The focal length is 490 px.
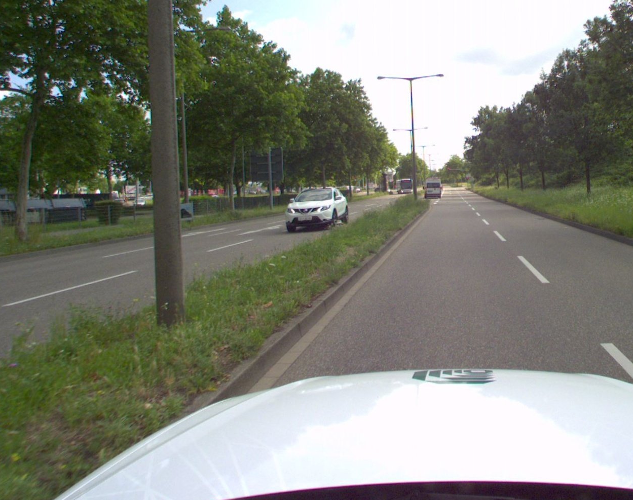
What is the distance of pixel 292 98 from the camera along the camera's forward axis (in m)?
33.1

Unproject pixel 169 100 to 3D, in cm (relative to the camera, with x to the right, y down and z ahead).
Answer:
(-548, -585, 2085)

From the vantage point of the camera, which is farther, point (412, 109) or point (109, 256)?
point (412, 109)

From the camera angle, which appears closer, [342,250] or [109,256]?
[342,250]

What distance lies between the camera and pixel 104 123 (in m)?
24.1

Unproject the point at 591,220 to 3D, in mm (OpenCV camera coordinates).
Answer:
(9198, -830, 14891)

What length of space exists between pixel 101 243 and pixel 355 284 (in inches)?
579

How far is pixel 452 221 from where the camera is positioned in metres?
20.4

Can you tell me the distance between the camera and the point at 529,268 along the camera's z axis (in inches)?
331

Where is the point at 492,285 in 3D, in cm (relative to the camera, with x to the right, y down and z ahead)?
(272, 58, 730)

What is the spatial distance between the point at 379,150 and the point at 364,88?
1545cm

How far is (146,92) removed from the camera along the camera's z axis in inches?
916

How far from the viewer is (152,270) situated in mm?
11435

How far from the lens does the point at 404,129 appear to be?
7189cm

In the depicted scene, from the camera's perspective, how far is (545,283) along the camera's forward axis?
7101 mm

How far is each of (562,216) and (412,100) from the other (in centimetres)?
2235

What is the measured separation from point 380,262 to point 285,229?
11452 millimetres

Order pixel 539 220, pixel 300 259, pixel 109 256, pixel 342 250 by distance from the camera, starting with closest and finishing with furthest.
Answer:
pixel 300 259 < pixel 342 250 < pixel 109 256 < pixel 539 220

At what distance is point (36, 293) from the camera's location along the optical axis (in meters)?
9.97

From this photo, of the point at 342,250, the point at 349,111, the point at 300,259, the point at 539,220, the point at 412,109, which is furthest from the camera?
the point at 349,111

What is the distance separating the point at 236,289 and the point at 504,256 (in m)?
6.18

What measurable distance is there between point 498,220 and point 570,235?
6854 mm
